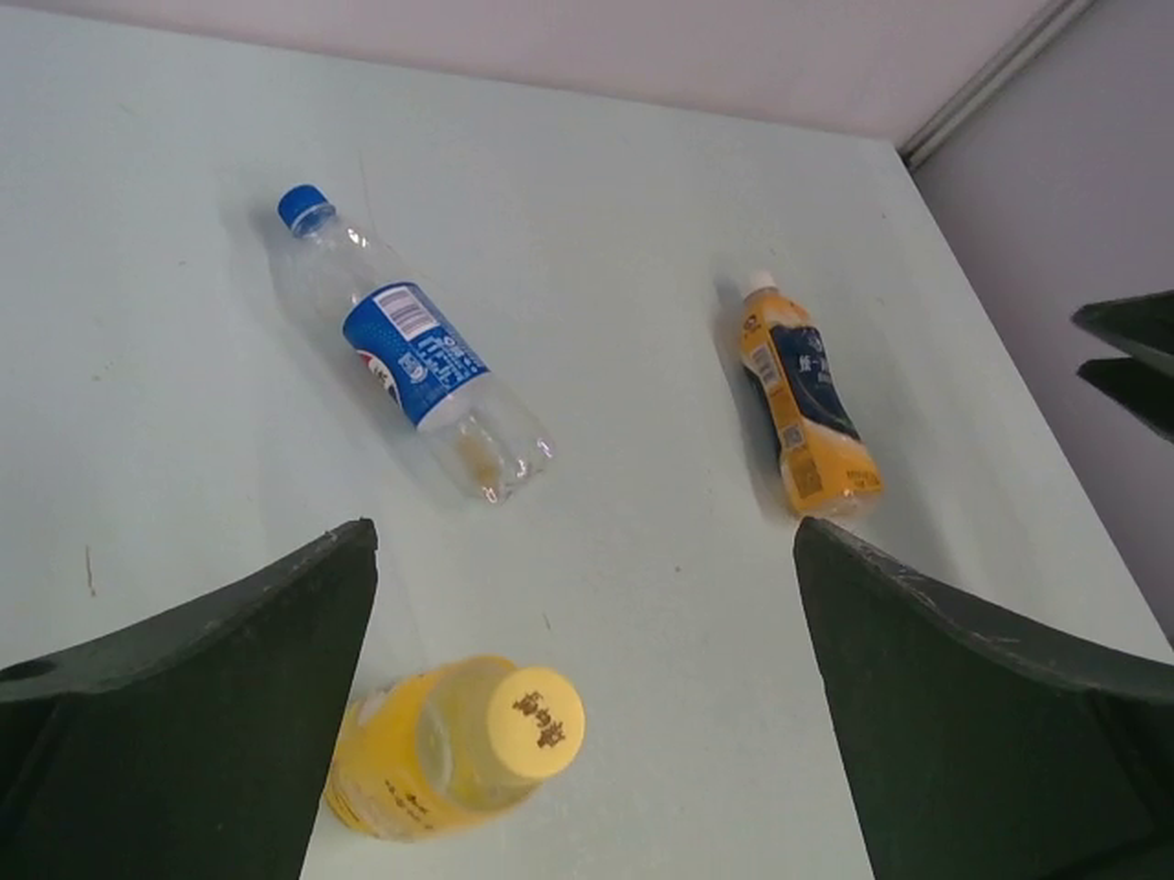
Operator: Suppose you stand behind the camera facing the same way. Which shoulder, right or left, is the blue cap at (303, 197) farther from?
Robot: right
Operator: To touch the blue cap at (303, 197) and then the pale whitish cap at (760, 279), should the gripper travel to the left or right?
Robot: right
Operator: With y pointing up, when moving the mouse from the blue cap at (303, 197) to the yellow cap at (536, 719), is the vertical offset negative or positive?
Robot: negative
Operator: Suppose a coordinate system puts the pale whitish cap at (760, 279) at a lower x than the yellow cap at (536, 719). Toward which image side, right or left, does x increase?
Robot: left
Operator: Which side of the photo, top or bottom, should a crop start from so that the yellow cap at (536, 719) disappears before the blue cap at (303, 197)?
Robot: bottom
